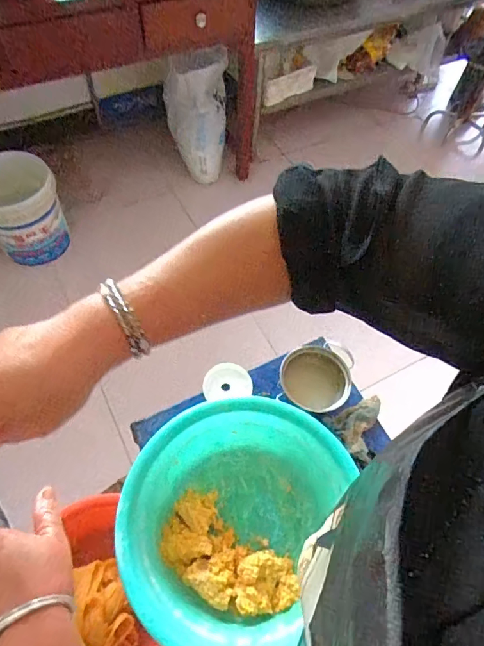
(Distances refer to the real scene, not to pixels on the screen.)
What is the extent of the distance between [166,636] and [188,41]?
1.63m

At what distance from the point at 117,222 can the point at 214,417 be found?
1562mm

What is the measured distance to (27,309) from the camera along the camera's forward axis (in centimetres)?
183.3

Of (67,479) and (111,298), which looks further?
(67,479)

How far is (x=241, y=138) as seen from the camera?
2.00 metres

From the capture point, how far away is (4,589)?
0.31 meters

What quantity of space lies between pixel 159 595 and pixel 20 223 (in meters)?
1.32

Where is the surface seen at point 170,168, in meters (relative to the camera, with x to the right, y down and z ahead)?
(-0.324, -0.700, 1.978)

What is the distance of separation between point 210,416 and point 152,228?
60.21 inches

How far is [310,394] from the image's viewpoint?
1.00 metres

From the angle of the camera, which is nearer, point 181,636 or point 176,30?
point 181,636

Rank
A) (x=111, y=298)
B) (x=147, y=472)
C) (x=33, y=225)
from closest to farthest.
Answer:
1. (x=111, y=298)
2. (x=147, y=472)
3. (x=33, y=225)

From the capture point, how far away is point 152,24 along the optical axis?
1.38 m

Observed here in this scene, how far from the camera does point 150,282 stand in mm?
305

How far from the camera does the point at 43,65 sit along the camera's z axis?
1.44 meters

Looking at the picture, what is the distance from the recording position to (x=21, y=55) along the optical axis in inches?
54.98

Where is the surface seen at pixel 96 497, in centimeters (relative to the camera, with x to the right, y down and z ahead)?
(-38.0, 45.8, 114.2)

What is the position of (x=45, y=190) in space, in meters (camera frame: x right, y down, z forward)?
(-0.716, -0.483, 1.583)

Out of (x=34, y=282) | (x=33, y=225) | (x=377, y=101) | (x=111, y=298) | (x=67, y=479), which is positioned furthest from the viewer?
(x=377, y=101)

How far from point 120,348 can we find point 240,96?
1.80m

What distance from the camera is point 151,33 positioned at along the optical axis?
1.40 m

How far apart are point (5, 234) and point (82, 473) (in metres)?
0.87

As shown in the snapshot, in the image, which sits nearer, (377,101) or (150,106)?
(150,106)
